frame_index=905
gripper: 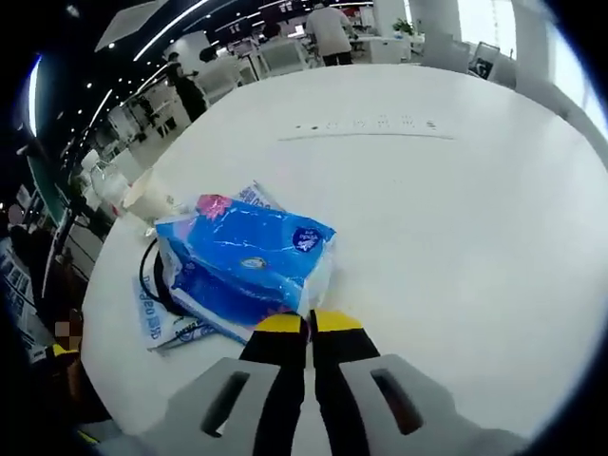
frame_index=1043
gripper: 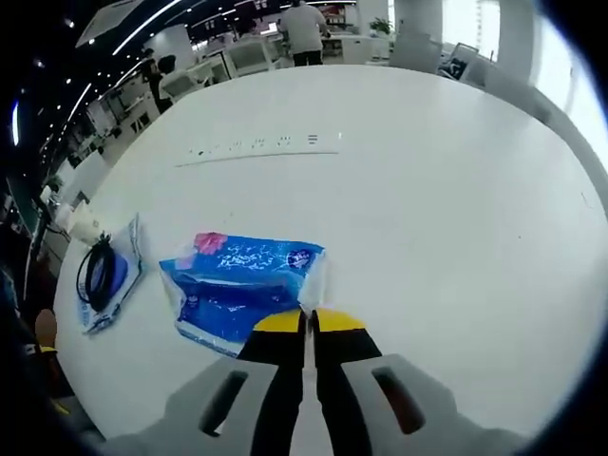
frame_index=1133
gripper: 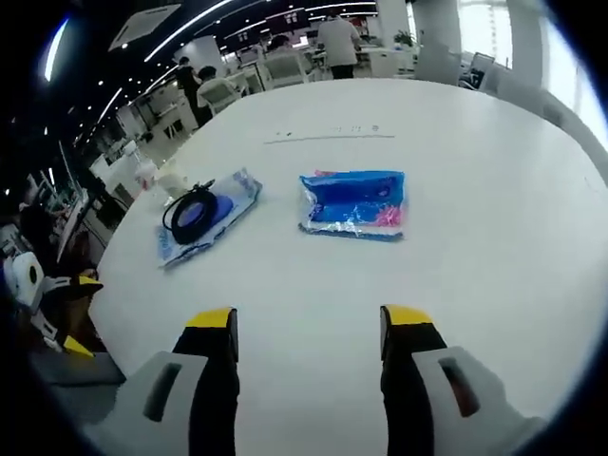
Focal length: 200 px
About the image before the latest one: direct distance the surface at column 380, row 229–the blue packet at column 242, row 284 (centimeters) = 12.8
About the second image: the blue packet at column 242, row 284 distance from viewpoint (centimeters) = 11.7
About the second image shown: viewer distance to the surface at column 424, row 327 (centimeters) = 12.2
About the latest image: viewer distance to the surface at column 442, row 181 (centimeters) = 25.0
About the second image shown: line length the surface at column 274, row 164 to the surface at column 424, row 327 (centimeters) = 24.3
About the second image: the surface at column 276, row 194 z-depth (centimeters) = 21.9
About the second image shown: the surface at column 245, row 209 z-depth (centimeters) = 21.3
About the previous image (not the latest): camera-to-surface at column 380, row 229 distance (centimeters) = 17.7
